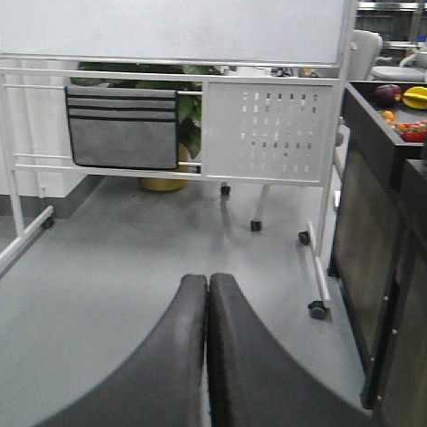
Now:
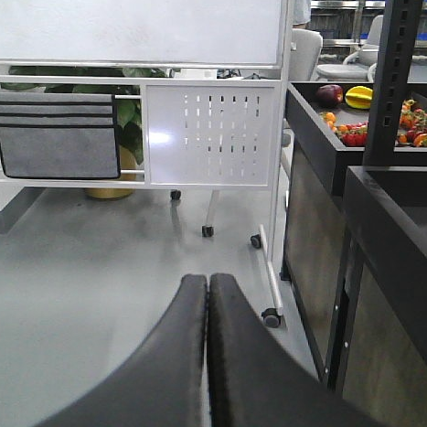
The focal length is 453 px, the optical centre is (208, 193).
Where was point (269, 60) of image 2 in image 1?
[328, 60]
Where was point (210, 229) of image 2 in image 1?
[259, 223]
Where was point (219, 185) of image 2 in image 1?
[272, 179]
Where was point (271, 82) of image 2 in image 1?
[329, 81]
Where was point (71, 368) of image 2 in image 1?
[128, 343]
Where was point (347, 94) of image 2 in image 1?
[406, 94]
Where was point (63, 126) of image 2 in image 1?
[129, 119]
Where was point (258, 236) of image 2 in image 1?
[306, 232]
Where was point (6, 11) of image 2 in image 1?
[84, 11]
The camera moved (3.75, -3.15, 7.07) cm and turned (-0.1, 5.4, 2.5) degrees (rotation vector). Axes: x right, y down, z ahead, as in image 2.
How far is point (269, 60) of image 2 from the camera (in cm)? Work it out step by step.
Same point in image 1: (328, 60)
Lens distortion: small
Without the rotation = (328, 60) rotated by (0.1, -5.4, -2.5) degrees = (278, 58)
Shift in x = 278 - 269 = 9 px, too small to triangulate
Depth ≈ 143.6 cm
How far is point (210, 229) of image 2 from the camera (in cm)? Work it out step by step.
Same point in image 1: (259, 223)
Lens distortion: small
Without the rotation = (259, 223) rotated by (0.1, -5.4, -2.5) degrees = (217, 221)
Shift in y = 221 - 229 = -8 px, too small to triangulate
Depth ≈ 208.0 cm
